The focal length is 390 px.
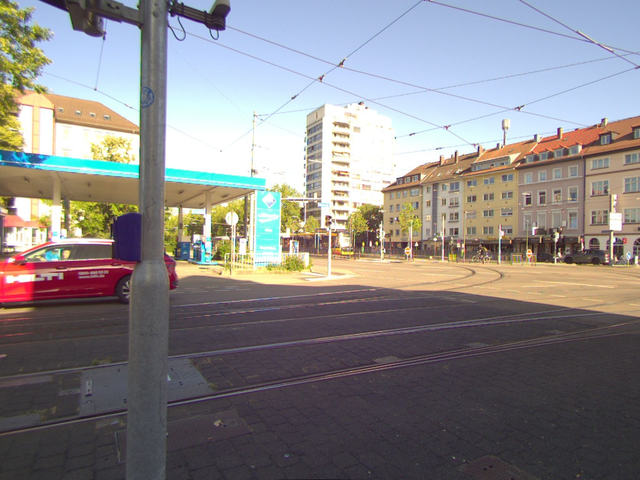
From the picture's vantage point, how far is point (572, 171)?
185ft

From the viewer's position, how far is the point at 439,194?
77.4 m

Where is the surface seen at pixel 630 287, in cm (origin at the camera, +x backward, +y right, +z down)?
(-1350, 1069, 158)

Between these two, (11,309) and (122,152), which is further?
(122,152)

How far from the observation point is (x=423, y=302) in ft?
30.7

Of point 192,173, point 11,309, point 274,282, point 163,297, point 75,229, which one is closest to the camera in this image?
point 11,309

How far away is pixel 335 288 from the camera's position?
11.8 meters

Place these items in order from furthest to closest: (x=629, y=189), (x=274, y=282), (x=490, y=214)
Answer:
(x=490, y=214) > (x=629, y=189) > (x=274, y=282)

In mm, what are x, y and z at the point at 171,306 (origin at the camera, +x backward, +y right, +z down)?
(-8282, -3121, 1343)

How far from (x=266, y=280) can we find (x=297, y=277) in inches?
64.2

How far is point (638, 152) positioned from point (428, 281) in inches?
2009

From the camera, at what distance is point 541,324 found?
6947mm

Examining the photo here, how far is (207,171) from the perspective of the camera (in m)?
22.5

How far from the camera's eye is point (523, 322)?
279 inches

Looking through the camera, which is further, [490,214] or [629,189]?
[490,214]

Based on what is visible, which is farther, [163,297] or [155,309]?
[163,297]

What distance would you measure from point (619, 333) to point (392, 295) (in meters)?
5.13

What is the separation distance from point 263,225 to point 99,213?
30.7 m

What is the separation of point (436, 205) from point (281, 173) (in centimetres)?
5190

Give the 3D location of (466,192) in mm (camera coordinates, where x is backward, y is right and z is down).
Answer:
(-71851, 26706, -8284)

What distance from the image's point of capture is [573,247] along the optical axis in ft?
185

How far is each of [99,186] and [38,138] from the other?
3141 centimetres

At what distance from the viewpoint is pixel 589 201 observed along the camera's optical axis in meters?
54.0
